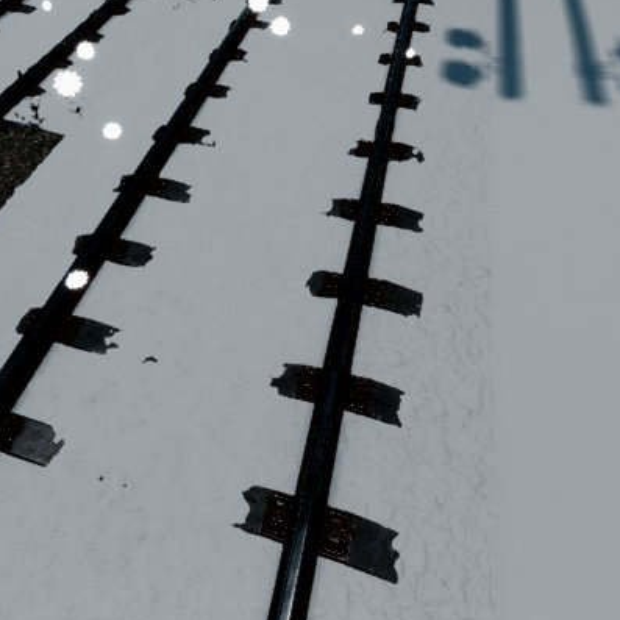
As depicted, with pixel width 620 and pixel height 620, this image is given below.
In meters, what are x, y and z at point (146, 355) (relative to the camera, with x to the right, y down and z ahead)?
(-1.17, 0.31, 3.47)

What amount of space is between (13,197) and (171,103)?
199cm

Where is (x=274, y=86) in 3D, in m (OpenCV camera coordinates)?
(-0.41, -2.55, 5.41)

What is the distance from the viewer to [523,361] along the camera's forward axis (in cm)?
363

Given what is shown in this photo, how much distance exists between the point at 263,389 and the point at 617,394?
7.18 feet

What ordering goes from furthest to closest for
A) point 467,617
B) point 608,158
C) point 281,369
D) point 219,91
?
point 219,91 > point 608,158 > point 281,369 > point 467,617

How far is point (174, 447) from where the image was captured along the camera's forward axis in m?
3.10

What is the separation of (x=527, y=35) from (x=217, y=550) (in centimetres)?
651

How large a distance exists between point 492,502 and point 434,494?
12.4 inches

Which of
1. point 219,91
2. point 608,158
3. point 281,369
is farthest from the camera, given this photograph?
point 219,91

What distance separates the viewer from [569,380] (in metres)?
3.55

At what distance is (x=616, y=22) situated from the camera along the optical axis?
6.20 metres

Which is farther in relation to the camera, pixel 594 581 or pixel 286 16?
pixel 286 16

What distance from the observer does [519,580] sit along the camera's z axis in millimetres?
2936

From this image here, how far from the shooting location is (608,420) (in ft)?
11.2

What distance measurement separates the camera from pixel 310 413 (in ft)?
10.5

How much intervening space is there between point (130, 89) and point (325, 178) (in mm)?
3036

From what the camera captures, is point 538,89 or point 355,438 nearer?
point 355,438

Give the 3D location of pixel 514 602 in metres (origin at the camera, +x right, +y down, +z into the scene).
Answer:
(0.97, 1.41, 2.88)

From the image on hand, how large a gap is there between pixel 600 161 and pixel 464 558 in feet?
12.0

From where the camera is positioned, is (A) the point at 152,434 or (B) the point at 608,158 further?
(B) the point at 608,158

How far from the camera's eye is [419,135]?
15.7ft

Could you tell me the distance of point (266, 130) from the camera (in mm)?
4954
